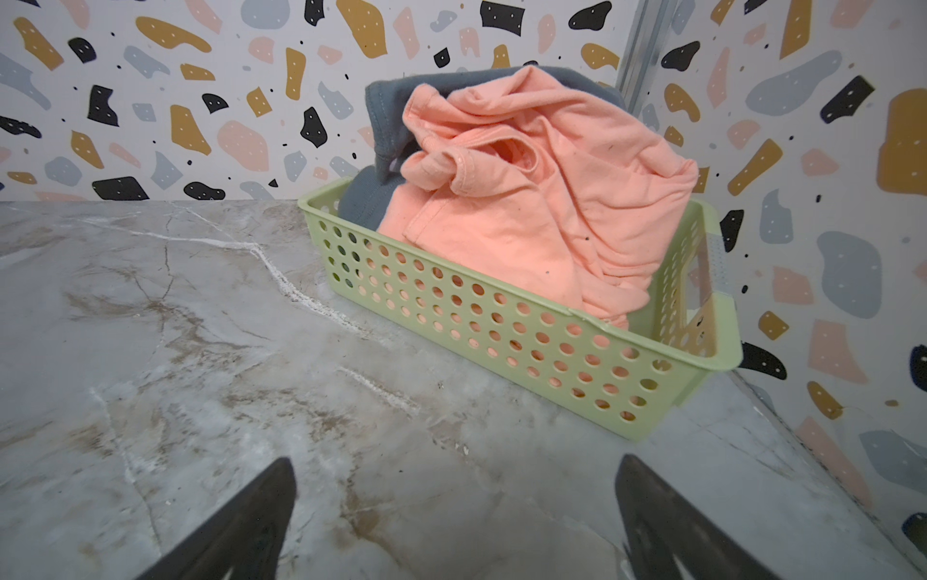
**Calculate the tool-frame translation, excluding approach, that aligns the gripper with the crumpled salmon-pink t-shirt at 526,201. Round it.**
Right 5 cm, up 4 cm

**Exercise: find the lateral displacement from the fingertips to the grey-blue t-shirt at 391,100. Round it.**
Left 4 cm

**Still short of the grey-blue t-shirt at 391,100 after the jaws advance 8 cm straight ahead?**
Yes

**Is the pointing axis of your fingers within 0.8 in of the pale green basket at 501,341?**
No

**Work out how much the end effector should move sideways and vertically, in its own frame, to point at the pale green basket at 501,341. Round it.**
Right 3 cm, down 4 cm

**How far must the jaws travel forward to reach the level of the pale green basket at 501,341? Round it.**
11 cm

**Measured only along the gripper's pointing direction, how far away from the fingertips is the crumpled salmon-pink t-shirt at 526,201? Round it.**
14 cm

